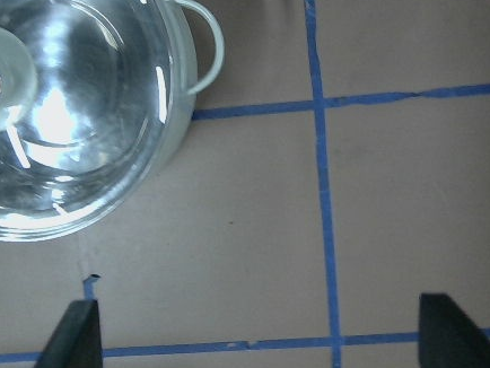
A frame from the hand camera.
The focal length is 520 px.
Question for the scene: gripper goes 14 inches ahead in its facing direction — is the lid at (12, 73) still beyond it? no
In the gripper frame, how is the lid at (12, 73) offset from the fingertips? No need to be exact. left 14 centimetres, up 7 centimetres, forward 18 centimetres
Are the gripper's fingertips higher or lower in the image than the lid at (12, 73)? lower
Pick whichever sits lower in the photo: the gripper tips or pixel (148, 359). pixel (148, 359)
